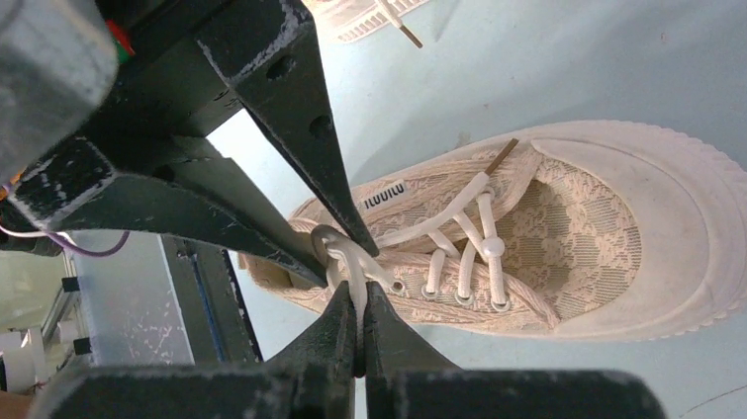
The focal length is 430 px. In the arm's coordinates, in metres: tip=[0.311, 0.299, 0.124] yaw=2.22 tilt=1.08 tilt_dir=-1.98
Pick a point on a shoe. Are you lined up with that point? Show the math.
Shoe: at (618, 254)
Going straight down, the gripper lands at: (448, 275)
Error right in the image ≈ 0.066 m
Error up in the image ≈ 0.010 m
Image right, in the arm's axes = (cos(yaw), sin(yaw)) = (cos(2.22), sin(2.22)) = (-0.605, 0.797)
Image up, in the arm's axes = (-sin(yaw), cos(yaw)) = (-0.797, -0.605)
Move = error right · image right + error up · image up = 0.066 · (-0.605, 0.797) + 0.010 · (-0.797, -0.605) = (-0.048, 0.047) m
Goal = tip + move = (0.311, 0.299) + (-0.048, 0.047) = (0.263, 0.346) m
Length of the move = √((-0.048)² + 0.047²) = 0.067 m
Lined up (within 0.02 m)? 0.067 ≥ 0.02, so no
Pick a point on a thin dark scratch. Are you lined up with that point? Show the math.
Thin dark scratch: at (686, 412)
Going straight down, the gripper lands at: (448, 275)
Error right in the image ≈ 0.080 m
Error up in the image ≈ -0.060 m
Image right, in the arm's axes = (cos(yaw), sin(yaw)) = (cos(2.22), sin(2.22)) = (-0.605, 0.797)
Image up, in the arm's axes = (-sin(yaw), cos(yaw)) = (-0.797, -0.605)
Move = error right · image right + error up · image up = 0.080 · (-0.605, 0.797) + (-0.060) · (-0.797, -0.605) = (-0.001, 0.100) m
Goal = tip + move = (0.311, 0.299) + (-0.001, 0.100) = (0.310, 0.399) m
Length of the move = √((-0.001)² + 0.100²) = 0.100 m
Lined up (within 0.02 m)? 0.100 ≥ 0.02, so no
